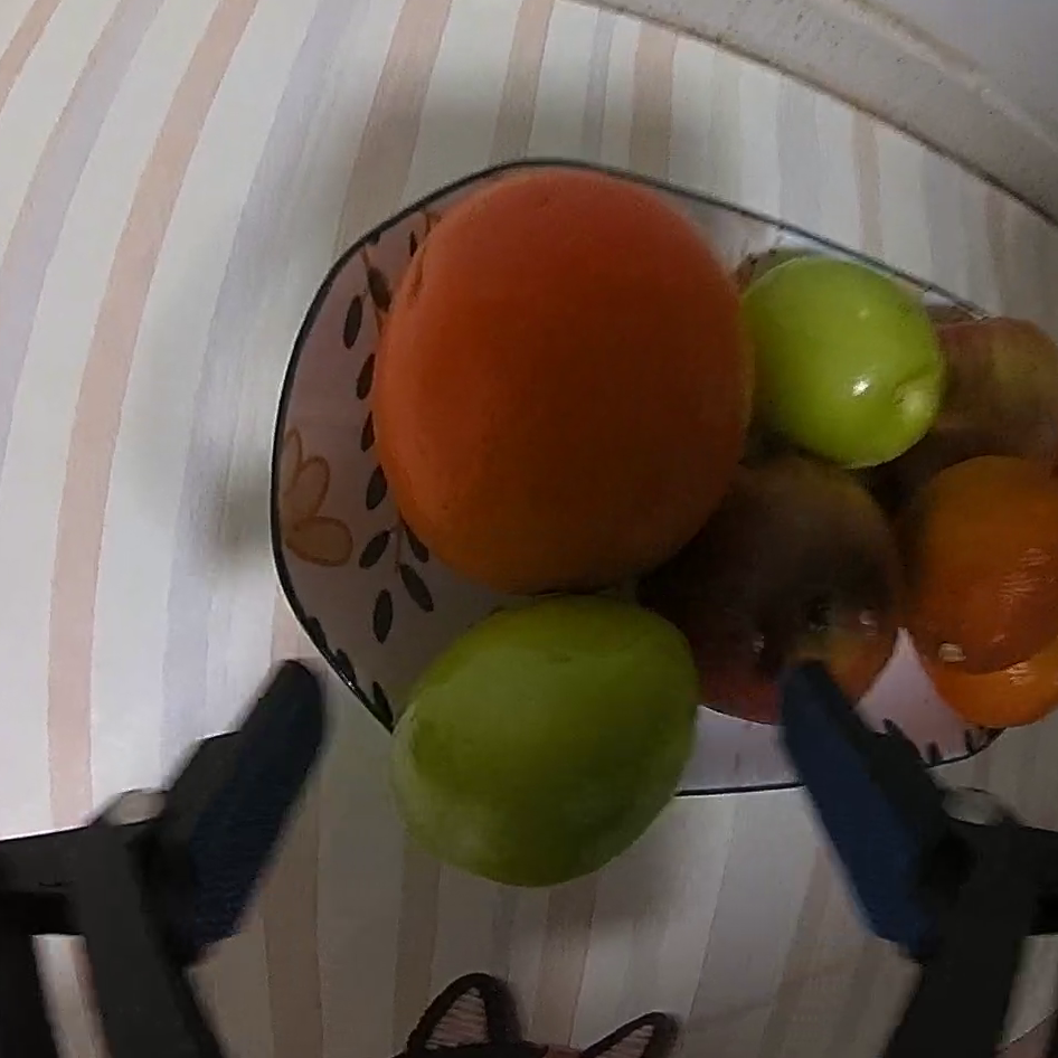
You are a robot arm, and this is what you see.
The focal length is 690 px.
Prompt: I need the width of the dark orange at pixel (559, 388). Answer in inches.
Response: That'd be about 2.7 inches.

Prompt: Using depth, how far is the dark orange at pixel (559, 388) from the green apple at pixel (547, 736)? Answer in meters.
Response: Best guess: 0.055 meters.

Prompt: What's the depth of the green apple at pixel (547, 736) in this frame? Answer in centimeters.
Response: 10.5 centimeters or so.

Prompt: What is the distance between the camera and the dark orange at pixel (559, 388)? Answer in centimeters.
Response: Its depth is about 10.6 centimeters.

